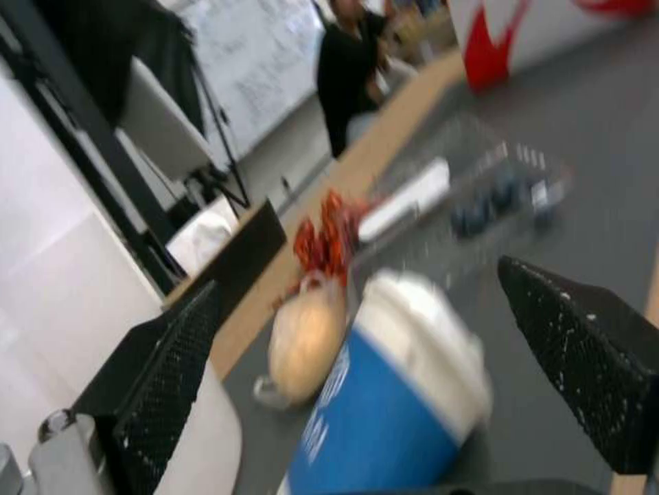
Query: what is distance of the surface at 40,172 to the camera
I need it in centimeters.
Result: 51.2 centimeters
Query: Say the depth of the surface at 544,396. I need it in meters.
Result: 0.192 meters
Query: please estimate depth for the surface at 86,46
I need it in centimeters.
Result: 94.4 centimeters
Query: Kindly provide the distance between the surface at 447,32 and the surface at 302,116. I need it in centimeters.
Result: 174.3 centimeters
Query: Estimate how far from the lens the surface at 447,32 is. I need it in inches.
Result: 62.2 inches
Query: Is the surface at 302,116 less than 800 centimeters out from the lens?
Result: Yes
